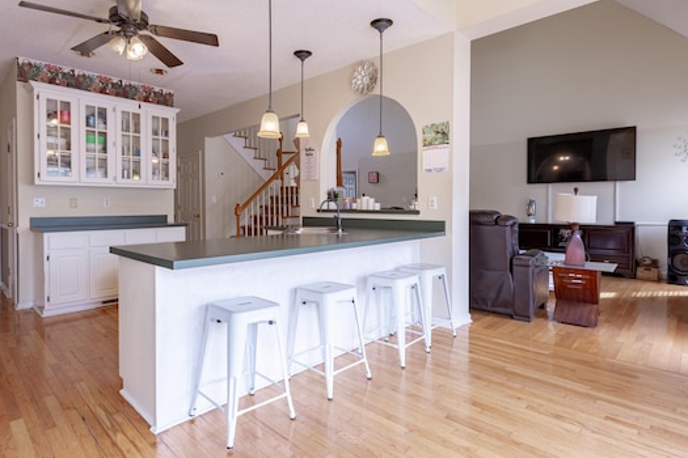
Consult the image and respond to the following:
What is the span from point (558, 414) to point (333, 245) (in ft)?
5.08

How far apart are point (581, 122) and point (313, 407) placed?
656cm

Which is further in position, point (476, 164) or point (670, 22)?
point (476, 164)

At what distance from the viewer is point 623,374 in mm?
2883

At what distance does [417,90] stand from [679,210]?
4.72 m

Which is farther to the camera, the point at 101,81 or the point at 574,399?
the point at 101,81

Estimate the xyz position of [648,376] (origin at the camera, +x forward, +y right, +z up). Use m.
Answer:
(2.86, 2.00, -0.97)

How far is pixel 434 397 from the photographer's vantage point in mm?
2503

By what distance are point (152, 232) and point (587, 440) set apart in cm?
428

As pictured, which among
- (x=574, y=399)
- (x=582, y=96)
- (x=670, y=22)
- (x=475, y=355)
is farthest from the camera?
(x=582, y=96)

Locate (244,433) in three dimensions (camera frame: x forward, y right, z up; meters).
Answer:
(2.06, -0.50, -1.03)

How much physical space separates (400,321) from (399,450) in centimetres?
104

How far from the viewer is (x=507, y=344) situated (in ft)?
11.2

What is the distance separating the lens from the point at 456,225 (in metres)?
3.79

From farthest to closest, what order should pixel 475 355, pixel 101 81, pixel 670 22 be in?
pixel 670 22
pixel 101 81
pixel 475 355

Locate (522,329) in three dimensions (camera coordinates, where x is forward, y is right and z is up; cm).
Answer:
(383, 160, -90)

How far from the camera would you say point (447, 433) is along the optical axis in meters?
2.12

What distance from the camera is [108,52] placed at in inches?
151

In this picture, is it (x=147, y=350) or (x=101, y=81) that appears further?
(x=101, y=81)

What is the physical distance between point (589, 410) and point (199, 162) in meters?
6.13

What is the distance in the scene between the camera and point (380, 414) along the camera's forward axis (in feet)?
7.48

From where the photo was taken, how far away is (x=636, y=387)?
8.82 feet

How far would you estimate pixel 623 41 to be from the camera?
6.30m
